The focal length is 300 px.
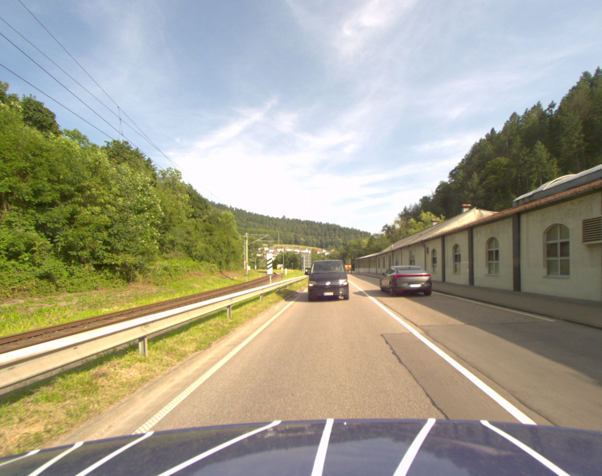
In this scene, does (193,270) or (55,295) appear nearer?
(55,295)

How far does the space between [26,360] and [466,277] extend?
834 inches

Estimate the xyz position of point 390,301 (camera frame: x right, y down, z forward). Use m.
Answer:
(4.33, 3.03, 13.66)

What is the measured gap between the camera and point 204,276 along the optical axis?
143 ft

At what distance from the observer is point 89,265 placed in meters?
22.2

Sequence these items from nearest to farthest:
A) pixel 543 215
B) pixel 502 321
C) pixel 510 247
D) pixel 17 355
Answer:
pixel 17 355, pixel 502 321, pixel 543 215, pixel 510 247

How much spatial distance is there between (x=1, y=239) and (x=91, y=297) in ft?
16.3

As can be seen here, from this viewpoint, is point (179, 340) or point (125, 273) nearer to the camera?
point (179, 340)

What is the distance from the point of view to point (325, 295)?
13.0 meters

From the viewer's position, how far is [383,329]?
7.67m

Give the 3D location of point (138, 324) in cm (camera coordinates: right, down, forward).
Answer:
(-512, 281, 996)

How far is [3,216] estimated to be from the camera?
68.2 ft

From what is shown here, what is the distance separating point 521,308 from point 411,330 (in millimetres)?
5309

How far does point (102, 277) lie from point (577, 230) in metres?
27.7

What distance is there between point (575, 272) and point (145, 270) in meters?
31.5

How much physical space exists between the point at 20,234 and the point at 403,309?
2046cm

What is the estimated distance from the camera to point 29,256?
18.2m

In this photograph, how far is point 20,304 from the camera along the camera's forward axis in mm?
15854

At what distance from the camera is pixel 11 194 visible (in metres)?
20.9

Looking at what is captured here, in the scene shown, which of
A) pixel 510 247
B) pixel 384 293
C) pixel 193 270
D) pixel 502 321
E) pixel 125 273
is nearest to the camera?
pixel 502 321

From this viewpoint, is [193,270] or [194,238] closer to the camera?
[193,270]

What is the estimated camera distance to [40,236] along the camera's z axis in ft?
65.0

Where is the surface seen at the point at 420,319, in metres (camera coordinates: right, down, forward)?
(3.80, 2.55, 8.88)
